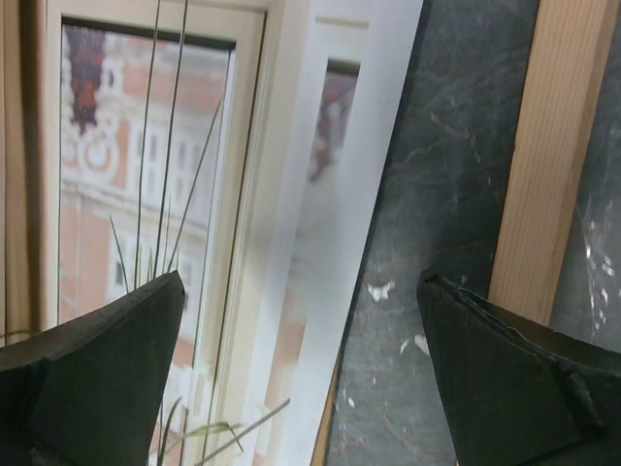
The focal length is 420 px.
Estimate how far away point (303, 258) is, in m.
0.170
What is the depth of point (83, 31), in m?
0.197
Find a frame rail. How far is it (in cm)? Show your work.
Position in the image: (555, 155)
Endpoints: (514, 147), (583, 162)
Span in pixels = √((583 − 514)² + (162 − 147)²) = 71 px
True span ≈ 2.1 cm
Depth = focal length × true span ÷ span in pixels = 420 × 2.1 ÷ 71 = 12.4 cm
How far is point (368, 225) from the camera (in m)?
0.158
